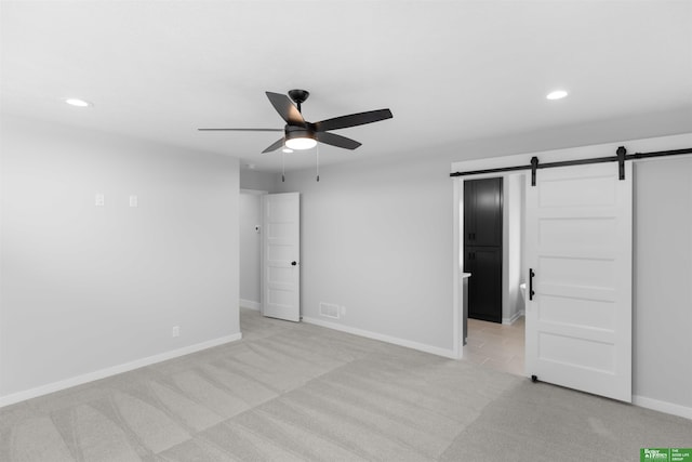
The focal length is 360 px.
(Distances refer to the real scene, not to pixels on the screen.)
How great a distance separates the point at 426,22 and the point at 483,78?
0.84 m

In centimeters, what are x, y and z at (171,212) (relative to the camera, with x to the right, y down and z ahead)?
(-209, -22, 429)

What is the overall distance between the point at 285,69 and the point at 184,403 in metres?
2.85

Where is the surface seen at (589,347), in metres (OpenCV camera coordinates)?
(2.29, 1.10, 3.36)

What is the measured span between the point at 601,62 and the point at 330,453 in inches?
119

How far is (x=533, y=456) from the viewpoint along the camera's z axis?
2412 mm

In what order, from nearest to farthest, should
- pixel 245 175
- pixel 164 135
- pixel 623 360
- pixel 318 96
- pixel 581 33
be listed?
1. pixel 581 33
2. pixel 318 96
3. pixel 623 360
4. pixel 164 135
5. pixel 245 175

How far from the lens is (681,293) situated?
2.97 meters

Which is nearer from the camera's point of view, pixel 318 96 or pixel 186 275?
pixel 318 96

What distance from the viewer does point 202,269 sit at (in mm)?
4605

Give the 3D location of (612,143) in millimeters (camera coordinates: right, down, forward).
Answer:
(2411, -792, 3232)

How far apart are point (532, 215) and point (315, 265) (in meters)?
3.25

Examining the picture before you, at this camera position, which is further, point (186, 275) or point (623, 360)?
point (186, 275)

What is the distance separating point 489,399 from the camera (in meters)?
3.22

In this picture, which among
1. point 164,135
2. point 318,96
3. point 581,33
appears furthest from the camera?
point 164,135

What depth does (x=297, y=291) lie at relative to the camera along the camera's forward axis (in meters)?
5.82

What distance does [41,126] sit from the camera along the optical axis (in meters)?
3.30

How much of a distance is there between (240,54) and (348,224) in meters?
3.44

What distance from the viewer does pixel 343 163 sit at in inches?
211

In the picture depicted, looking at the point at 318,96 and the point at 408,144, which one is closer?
the point at 318,96

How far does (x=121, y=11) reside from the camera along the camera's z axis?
5.43 feet

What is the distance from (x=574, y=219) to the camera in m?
3.42

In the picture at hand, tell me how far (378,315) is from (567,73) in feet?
11.7
